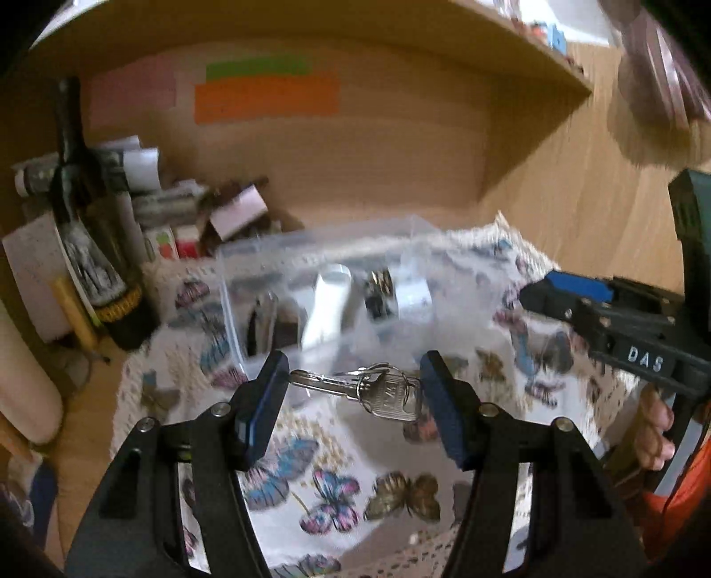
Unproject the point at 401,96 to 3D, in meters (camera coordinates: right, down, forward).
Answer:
(0.074, -0.304, 0.354)

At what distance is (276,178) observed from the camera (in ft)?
1.221

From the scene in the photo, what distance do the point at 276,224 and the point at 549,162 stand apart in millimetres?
451

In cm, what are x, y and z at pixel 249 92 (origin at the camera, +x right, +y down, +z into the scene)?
(-14.4, -26.5, 28.1)

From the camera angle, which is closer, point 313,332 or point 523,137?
point 313,332

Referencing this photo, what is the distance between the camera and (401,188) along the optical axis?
45.6cm

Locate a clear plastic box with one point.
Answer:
(231,275)

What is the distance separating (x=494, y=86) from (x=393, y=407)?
577 mm

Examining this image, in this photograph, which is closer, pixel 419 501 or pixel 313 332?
pixel 419 501

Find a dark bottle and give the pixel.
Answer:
(93, 249)

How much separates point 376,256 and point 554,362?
0.927ft

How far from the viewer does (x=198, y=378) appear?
0.208 m

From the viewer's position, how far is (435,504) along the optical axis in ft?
0.462

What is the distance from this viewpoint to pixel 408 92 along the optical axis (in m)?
0.351

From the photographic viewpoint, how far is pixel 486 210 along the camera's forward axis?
50.6 centimetres

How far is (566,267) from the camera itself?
1.153 ft

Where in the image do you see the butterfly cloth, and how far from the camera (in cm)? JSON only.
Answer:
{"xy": [329, 488], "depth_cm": 15.1}

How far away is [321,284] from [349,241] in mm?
141

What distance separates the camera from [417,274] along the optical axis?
37.4cm
